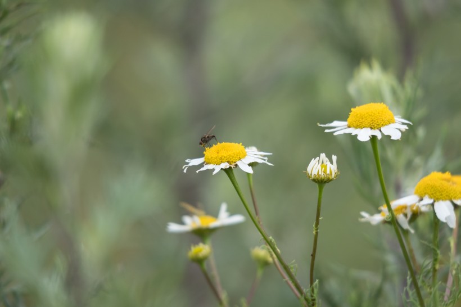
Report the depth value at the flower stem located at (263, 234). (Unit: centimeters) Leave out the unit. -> 19.1
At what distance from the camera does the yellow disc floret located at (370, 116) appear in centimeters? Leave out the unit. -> 20.4
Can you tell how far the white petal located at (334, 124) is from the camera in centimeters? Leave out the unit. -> 21.2
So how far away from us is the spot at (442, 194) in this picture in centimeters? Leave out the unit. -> 20.5
